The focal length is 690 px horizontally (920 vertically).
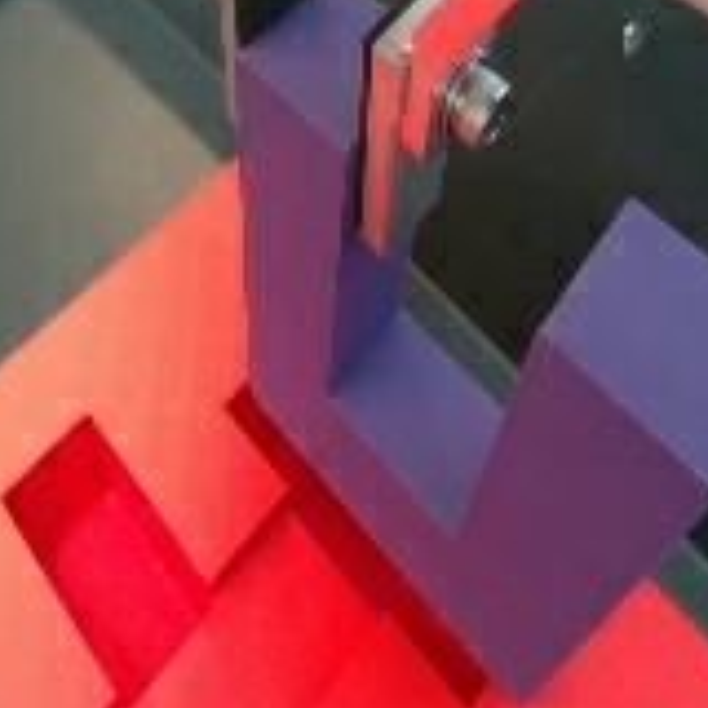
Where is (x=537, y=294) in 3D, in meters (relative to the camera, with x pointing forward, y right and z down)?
(0.301, 0.078, -0.020)

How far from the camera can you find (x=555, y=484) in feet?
0.43

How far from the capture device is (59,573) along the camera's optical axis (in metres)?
0.25

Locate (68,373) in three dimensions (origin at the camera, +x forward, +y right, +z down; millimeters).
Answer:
(232, -99, 5)

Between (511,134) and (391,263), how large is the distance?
13.6cm

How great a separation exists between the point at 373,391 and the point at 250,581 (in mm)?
69

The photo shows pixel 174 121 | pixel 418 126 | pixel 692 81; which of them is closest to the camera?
pixel 418 126

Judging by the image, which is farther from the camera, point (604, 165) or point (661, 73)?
point (604, 165)

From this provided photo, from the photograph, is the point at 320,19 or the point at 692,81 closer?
the point at 320,19

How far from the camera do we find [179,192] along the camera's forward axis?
0.34 m

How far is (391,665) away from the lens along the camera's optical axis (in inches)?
8.08

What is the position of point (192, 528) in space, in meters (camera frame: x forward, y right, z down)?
(0.215, -0.051, 0.041)

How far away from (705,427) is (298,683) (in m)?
0.14

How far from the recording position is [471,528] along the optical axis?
0.528ft

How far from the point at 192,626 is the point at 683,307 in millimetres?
186

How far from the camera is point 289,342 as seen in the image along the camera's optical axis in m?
0.18

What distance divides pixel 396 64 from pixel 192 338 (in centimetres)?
15.0

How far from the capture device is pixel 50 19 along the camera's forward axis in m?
0.38

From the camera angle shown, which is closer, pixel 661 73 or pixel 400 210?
pixel 400 210

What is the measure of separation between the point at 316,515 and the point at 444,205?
0.418 ft

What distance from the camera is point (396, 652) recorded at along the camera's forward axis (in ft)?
0.68

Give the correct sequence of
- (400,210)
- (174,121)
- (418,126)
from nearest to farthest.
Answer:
(418,126) → (400,210) → (174,121)

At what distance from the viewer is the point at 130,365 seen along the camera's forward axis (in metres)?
0.24
